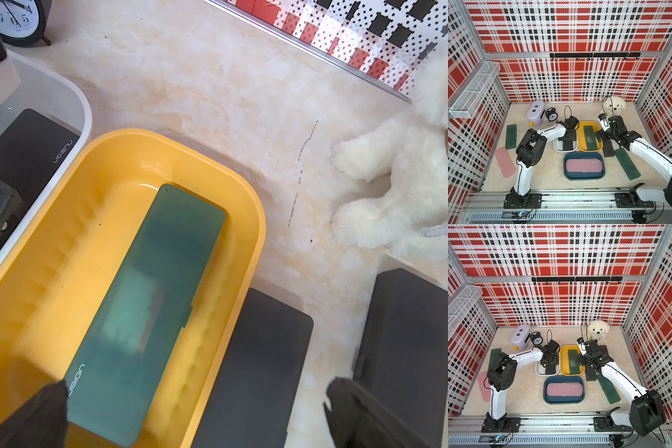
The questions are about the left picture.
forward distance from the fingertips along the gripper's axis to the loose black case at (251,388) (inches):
3.7
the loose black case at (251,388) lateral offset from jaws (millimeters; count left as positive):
-45
